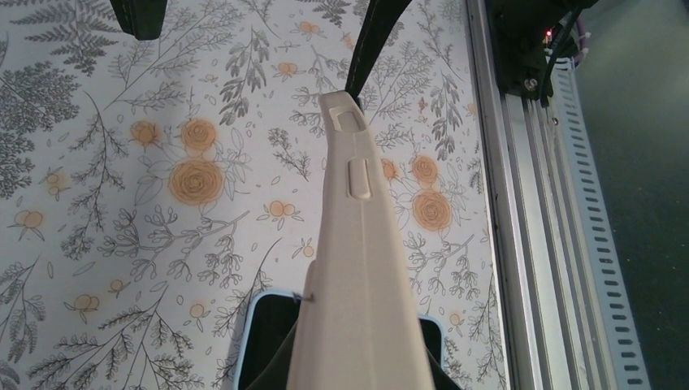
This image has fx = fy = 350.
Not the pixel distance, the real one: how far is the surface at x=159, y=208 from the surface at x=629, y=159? 20.0 in
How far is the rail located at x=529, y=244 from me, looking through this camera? 13.4 in
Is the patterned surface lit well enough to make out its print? Yes, the surface is lit well enough for the flowers and leaves to be seen clearly.
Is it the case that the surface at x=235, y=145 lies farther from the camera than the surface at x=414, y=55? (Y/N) N
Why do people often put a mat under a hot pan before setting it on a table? The mat keeps the heat from marking or damaging the table.
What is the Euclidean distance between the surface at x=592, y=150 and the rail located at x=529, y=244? 6.5 in
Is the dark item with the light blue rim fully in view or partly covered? It is partly covered, with a long beige object in front of its middle.
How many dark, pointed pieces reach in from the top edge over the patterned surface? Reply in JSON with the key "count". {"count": 2}
